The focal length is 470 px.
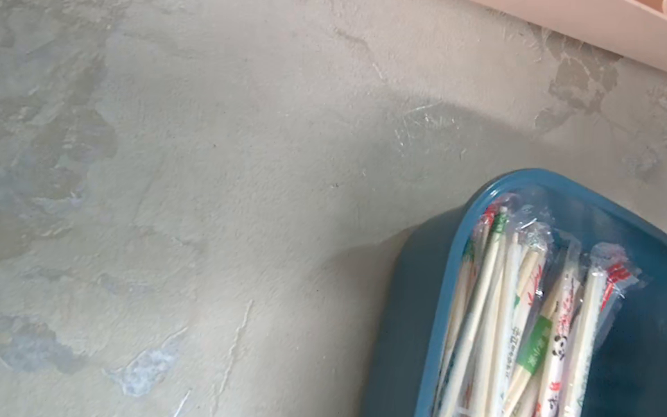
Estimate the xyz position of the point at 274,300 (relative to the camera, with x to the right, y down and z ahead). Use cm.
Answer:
(-2.4, 3.8, 20.3)

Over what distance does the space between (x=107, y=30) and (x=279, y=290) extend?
11.5 centimetres

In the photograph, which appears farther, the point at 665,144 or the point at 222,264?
the point at 665,144

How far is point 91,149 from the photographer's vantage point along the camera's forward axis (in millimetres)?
189

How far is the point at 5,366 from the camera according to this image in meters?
0.171

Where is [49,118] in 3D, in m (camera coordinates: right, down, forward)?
(-0.099, -0.029, 0.186)

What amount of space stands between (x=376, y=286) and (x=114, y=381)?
0.110 metres

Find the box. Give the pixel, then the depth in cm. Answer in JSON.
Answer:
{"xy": [650, 338], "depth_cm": 22.1}

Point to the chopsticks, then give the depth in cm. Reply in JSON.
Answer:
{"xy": [506, 411], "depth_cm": 21.6}

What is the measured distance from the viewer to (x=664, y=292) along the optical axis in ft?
0.703

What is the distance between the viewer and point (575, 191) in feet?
0.620

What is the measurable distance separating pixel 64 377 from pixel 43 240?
0.149 ft

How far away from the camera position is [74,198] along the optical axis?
0.185 m

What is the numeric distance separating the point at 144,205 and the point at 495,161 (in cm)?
17.6

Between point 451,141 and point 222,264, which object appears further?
point 451,141

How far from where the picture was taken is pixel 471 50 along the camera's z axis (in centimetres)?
25.7

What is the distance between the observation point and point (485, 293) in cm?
21.0

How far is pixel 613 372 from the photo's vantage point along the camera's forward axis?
23.8 centimetres

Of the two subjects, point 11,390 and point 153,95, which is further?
point 153,95
